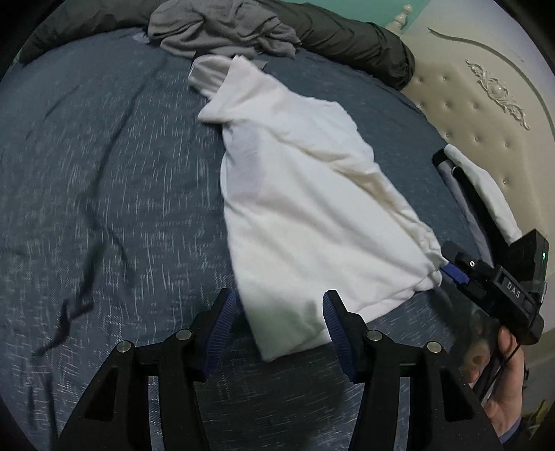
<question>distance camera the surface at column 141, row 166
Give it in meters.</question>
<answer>0.158 meters</answer>
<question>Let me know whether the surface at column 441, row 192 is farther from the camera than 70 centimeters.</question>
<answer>No</answer>
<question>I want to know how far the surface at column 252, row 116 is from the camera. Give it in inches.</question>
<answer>7.3 inches</answer>
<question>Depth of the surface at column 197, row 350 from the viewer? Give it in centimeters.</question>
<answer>6.9 centimeters</answer>
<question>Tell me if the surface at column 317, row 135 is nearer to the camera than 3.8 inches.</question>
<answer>No</answer>
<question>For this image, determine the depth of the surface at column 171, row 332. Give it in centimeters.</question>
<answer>12.2 centimeters</answer>
